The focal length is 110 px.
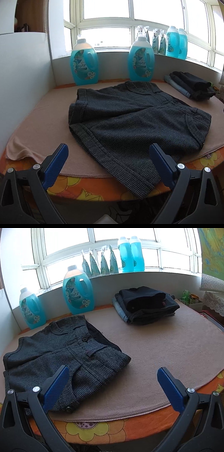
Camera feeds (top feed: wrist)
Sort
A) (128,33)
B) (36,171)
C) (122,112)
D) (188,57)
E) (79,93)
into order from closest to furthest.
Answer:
(36,171) < (122,112) < (79,93) < (128,33) < (188,57)

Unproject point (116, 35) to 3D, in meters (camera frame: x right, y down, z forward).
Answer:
(0.070, -0.964, 1.087)

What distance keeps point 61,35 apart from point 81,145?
841 mm

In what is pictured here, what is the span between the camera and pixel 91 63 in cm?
54.1

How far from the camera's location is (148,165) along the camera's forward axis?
165 mm

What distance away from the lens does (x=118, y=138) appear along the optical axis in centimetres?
21.7

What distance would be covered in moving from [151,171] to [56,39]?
2.809 ft

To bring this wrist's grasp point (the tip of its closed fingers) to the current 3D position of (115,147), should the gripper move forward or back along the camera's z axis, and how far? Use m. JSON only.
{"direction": "forward", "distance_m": 0.085}

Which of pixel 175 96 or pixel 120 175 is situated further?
pixel 175 96

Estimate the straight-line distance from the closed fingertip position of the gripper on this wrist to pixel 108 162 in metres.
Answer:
0.07

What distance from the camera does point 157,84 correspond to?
58.1cm

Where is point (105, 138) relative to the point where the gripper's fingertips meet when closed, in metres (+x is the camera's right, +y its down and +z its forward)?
(-0.010, 0.020, 0.092)

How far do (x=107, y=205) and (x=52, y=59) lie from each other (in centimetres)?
74.4

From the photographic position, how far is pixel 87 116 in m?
0.27

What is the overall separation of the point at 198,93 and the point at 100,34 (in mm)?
1243

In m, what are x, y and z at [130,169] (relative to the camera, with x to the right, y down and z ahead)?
(0.032, 0.099, 0.163)

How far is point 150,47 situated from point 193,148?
0.55 meters

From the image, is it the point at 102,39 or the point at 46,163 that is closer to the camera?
the point at 46,163

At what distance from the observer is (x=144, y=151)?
0.20 meters

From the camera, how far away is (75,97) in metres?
0.46

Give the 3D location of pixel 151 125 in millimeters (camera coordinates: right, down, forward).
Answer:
(102, 35, 262)

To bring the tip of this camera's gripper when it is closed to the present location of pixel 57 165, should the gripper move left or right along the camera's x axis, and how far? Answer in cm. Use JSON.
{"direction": "left", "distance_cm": 4.5}

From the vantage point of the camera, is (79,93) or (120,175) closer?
(120,175)

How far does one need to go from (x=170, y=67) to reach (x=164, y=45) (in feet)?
0.69

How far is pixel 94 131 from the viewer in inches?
9.42

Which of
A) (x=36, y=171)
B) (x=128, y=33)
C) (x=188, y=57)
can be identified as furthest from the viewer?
(x=188, y=57)

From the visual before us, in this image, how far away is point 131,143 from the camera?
209 millimetres
